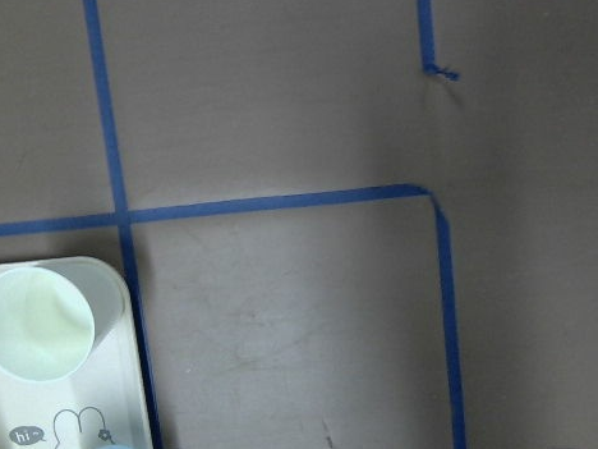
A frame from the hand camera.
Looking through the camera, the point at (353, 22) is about forty-three centimetres away.
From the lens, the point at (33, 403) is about forty-eight centimetres away.
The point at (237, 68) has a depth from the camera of forty-four centimetres.
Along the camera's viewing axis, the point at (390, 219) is forty-four centimetres out.
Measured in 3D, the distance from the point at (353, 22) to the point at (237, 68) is nine centimetres.
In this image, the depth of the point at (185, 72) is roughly forty-four centimetres.
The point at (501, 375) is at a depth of forty-five centimetres.
